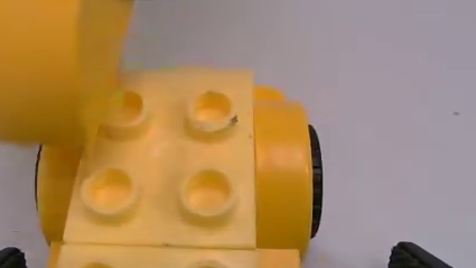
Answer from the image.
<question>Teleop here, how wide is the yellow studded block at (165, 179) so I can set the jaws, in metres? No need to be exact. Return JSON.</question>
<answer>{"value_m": 0.03}</answer>
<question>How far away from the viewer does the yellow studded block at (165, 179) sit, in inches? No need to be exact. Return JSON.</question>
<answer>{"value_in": 3}</answer>
